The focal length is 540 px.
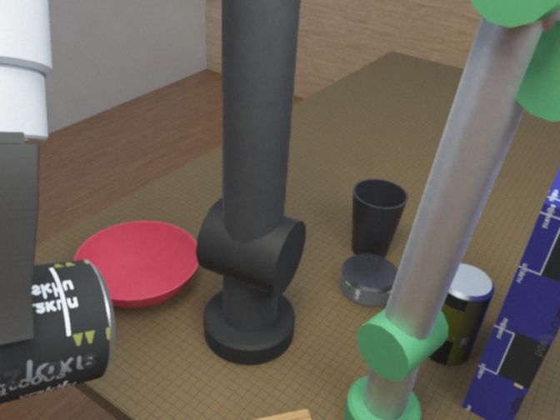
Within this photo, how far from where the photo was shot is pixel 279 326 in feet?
2.244

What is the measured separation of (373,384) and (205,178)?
57.9cm

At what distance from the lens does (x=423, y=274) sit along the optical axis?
0.461 m

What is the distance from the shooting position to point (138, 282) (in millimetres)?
779

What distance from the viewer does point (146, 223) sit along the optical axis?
821mm

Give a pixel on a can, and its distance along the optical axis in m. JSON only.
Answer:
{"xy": [464, 314], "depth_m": 0.635}

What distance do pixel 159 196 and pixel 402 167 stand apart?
49.3 centimetres

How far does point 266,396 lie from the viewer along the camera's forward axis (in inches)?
25.12

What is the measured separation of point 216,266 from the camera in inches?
24.33

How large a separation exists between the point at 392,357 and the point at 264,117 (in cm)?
25.6

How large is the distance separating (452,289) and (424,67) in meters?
1.156

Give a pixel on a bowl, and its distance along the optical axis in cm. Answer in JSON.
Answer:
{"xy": [142, 261], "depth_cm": 81.5}

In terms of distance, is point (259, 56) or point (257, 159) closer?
point (259, 56)

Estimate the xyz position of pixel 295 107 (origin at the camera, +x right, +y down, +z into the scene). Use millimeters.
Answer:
(38, -252, 1332)

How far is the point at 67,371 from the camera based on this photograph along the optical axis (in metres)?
0.299

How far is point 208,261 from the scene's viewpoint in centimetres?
61.8

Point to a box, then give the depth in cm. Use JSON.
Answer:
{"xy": [545, 280], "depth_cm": 50.9}

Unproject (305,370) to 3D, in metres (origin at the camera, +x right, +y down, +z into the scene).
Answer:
(0.032, 0.200, 0.673)

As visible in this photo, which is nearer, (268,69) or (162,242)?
(268,69)

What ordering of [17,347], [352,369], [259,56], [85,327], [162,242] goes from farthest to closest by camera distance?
[162,242] → [352,369] → [259,56] → [85,327] → [17,347]
